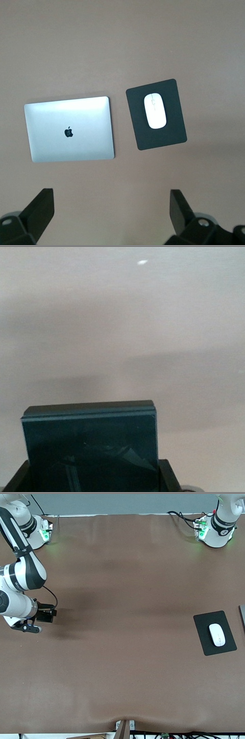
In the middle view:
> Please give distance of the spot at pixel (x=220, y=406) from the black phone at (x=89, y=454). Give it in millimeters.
168 mm
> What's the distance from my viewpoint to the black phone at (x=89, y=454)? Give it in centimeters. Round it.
12 cm
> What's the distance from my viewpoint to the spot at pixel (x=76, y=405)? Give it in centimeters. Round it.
13 cm
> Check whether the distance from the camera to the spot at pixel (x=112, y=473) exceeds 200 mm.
no
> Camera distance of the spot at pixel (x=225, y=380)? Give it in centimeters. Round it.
24 cm
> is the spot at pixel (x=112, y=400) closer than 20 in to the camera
yes
